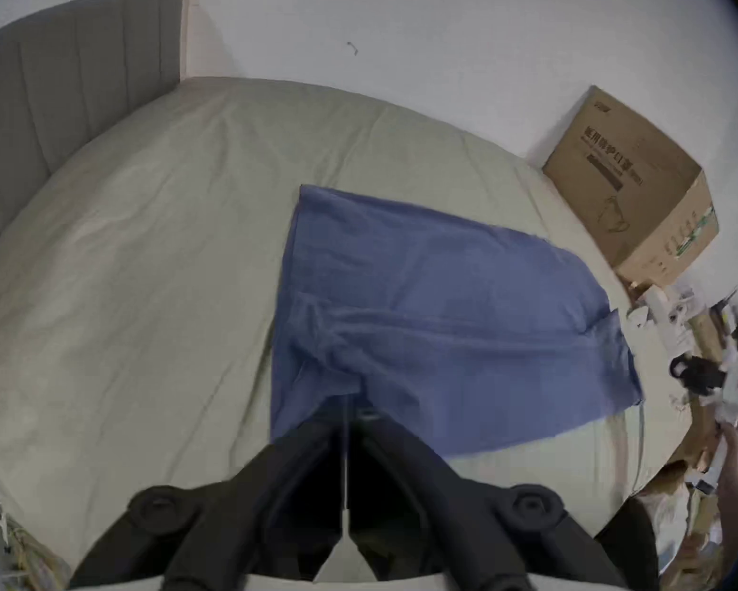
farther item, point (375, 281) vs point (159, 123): Point (159, 123).
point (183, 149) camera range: 338 millimeters.
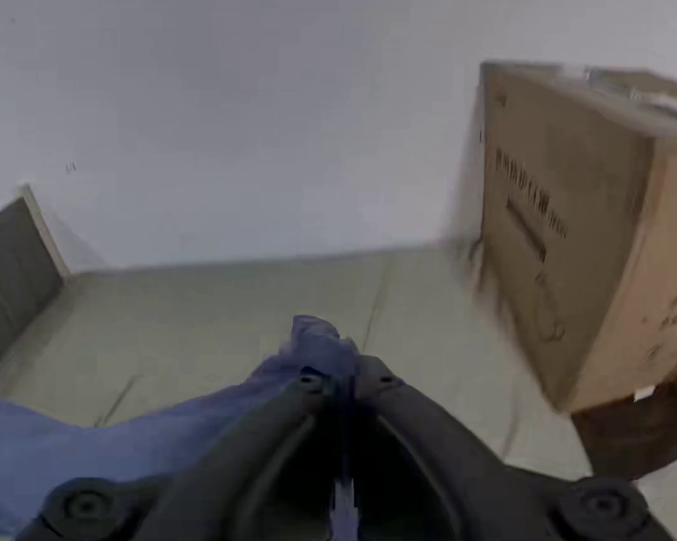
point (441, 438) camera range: 71 millimeters.
